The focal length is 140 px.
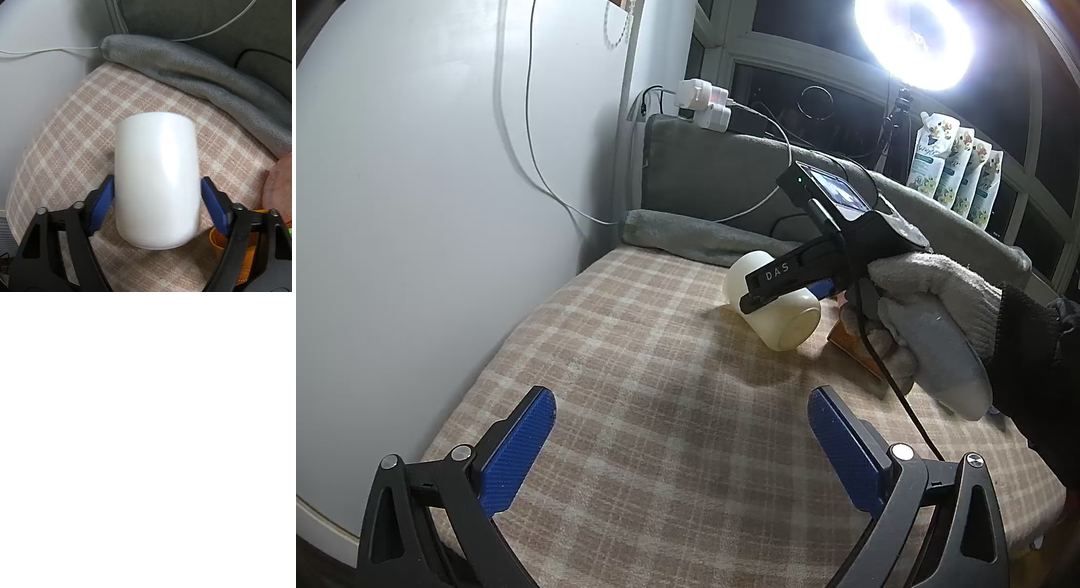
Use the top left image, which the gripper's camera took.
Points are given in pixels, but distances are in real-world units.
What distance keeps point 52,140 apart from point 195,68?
23.5 centimetres

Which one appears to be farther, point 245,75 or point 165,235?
point 245,75

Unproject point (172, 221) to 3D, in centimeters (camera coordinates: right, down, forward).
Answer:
(1.6, 4.7, 7.7)

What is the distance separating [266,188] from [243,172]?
0.126 feet

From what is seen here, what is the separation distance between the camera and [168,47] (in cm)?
15.0

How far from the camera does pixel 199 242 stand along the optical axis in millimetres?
116

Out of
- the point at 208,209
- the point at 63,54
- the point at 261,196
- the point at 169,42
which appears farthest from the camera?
the point at 63,54

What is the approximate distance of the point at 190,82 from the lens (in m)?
0.161

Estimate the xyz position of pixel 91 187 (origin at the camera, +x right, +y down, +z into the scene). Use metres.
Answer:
(-0.066, 0.050, 0.154)

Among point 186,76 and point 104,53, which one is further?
point 104,53

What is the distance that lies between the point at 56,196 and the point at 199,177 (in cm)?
18.3

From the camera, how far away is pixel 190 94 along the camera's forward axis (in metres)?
0.174

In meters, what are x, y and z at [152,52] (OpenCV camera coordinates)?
(0.007, -0.129, 0.161)

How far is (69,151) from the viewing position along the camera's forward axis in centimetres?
17.6

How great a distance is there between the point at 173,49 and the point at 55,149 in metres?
0.222

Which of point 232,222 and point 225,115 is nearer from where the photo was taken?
point 232,222

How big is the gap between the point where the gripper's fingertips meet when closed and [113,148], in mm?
70

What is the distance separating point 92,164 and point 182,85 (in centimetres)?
15.6

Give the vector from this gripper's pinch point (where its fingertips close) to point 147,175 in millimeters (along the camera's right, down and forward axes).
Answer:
(-11, -15, -45)

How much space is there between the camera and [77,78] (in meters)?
0.268

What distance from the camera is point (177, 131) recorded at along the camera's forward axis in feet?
0.306

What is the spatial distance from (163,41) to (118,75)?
0.096 metres

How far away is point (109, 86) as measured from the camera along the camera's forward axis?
20.6 centimetres

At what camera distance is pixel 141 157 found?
0.088m

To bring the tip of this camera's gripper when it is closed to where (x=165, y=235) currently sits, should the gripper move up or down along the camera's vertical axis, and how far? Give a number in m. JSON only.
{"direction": "down", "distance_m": 0.023}

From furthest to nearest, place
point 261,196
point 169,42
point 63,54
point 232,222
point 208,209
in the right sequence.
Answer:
point 63,54
point 169,42
point 261,196
point 208,209
point 232,222

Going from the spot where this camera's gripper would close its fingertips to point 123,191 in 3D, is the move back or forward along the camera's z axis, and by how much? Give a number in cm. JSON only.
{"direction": "back", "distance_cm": 3.9}
